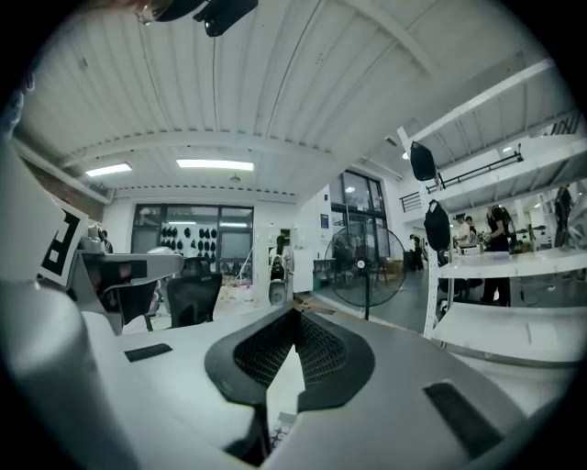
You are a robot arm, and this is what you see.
Depth estimate for the spot at pixel x=238, y=195, please.
A) 339 cm B) 157 cm C) 1591 cm D) 735 cm
A
Which is more close to camera, the spot at pixel x=359, y=218 or the spot at pixel x=177, y=182?
A) the spot at pixel x=359, y=218 B) the spot at pixel x=177, y=182
B
I want to know how far the spot at pixel x=176, y=219 is from the camera.
A) 300 cm B) 572 cm
A
From the spot at pixel x=238, y=195, how far is the spot at pixel x=223, y=218?
A) 171 cm B) 114 cm C) 76 cm
C
